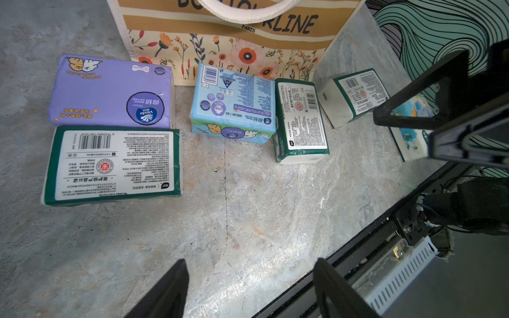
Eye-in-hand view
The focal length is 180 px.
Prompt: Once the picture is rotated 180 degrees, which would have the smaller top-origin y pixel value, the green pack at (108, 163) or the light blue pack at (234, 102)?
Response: the green pack

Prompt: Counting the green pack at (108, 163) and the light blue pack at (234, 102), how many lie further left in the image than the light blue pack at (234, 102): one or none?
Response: one

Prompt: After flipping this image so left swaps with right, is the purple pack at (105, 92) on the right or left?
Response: right

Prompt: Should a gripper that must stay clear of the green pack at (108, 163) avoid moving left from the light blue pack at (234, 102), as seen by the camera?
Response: yes

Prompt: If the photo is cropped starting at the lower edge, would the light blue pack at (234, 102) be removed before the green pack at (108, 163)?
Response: no

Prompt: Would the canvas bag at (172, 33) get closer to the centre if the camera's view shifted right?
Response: no

